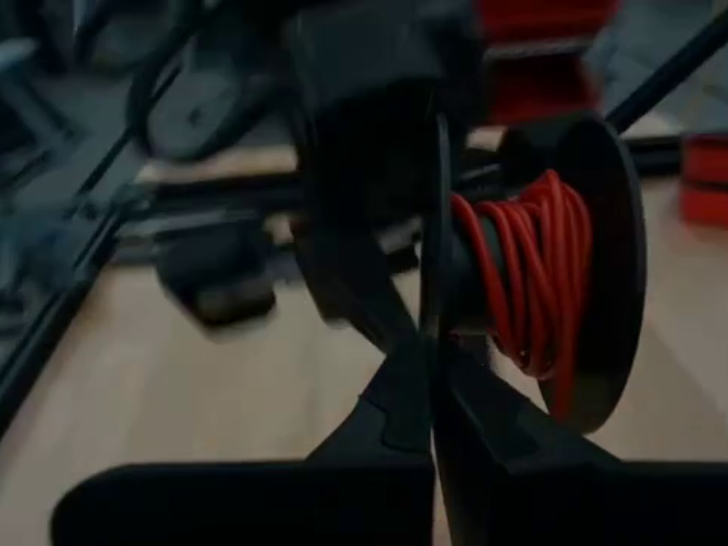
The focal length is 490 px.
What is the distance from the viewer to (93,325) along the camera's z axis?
1.409ft

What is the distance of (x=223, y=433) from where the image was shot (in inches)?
12.90

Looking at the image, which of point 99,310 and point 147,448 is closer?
point 147,448

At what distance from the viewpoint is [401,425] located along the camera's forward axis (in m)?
0.066

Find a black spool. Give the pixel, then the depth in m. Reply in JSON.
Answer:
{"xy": [598, 261], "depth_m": 0.113}

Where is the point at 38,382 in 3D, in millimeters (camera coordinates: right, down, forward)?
(-246, 83, 381)

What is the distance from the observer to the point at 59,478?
1.024 ft

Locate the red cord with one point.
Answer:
(524, 273)

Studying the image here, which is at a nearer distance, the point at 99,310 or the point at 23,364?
the point at 23,364

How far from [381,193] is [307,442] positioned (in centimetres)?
19.0

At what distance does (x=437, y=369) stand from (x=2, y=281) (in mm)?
2068

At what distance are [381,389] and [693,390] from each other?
33.2 centimetres

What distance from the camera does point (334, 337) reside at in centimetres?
38.9

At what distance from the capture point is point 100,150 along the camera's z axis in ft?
9.025

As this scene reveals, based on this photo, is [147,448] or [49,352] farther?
[49,352]

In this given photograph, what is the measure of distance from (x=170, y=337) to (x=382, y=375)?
363 mm

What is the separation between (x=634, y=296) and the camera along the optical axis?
0.331 feet

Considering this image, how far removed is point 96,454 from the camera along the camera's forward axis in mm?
324

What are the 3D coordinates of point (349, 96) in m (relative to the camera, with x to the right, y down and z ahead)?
(-0.004, -0.055, 0.154)
